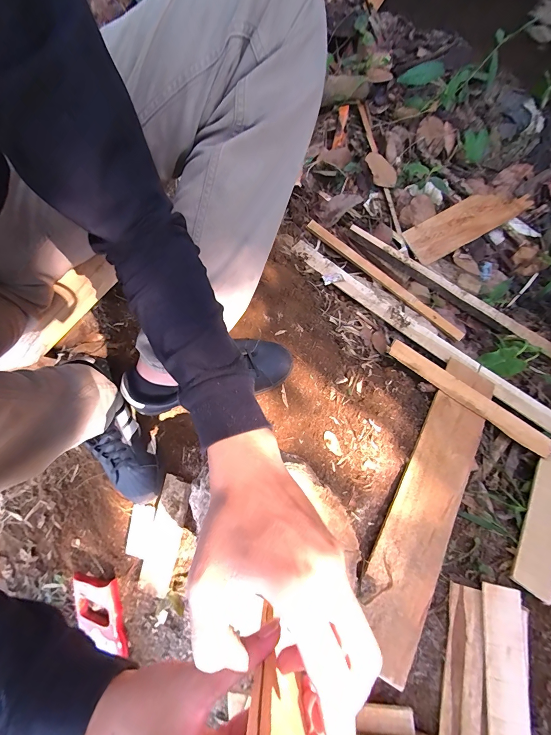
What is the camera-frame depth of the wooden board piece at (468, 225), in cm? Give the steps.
Edges: (414, 256), (526, 195)
Physical size parallel to the image plane ≈ 32.7 cm
Apparent size = √((526 − 414)² + (256 − 195)²) = 128 px
Focal length ≈ 310 px
Distance = focal length × physical size ÷ apparent size = 310 × 32.7 ÷ 128 = 79.2 cm
